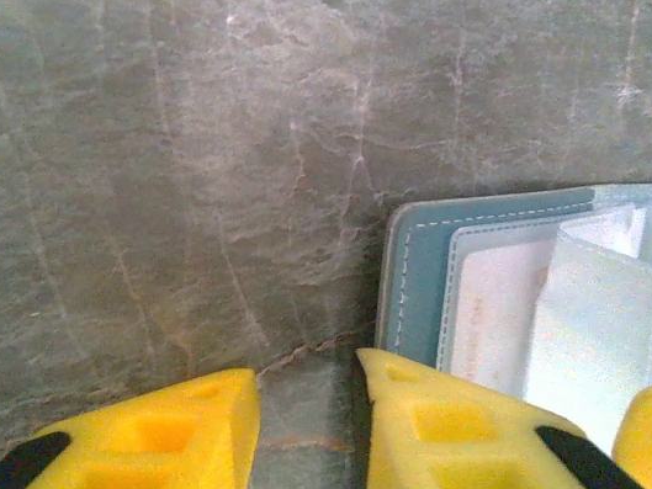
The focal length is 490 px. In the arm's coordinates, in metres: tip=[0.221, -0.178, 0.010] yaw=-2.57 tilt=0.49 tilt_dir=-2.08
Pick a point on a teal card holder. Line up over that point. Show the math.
Teal card holder: at (499, 267)
Going straight down, the gripper lands at: (294, 366)
Error right in the picture ≈ 0.048 m
Error up in the picture ≈ 0.014 m
Picture right, in the arm's axes = (cos(yaw), sin(yaw)) = (cos(-2.57), sin(-2.57)) = (-0.841, -0.541)
Picture up, in the arm's axes = (-sin(yaw), cos(yaw)) = (0.541, -0.841)
Move = error right × picture right + error up × picture up = 0.048 × (-0.841, -0.541) + 0.014 × (0.541, -0.841) = (-0.033, -0.038) m
New position = tip + move = (0.221, -0.178) + (-0.033, -0.038) = (0.188, -0.216) m
Length of the move = √((-0.033)² + (-0.038)²) = 0.050 m
Lined up already (within 0.02 m)? 0.050 ≥ 0.02, so no
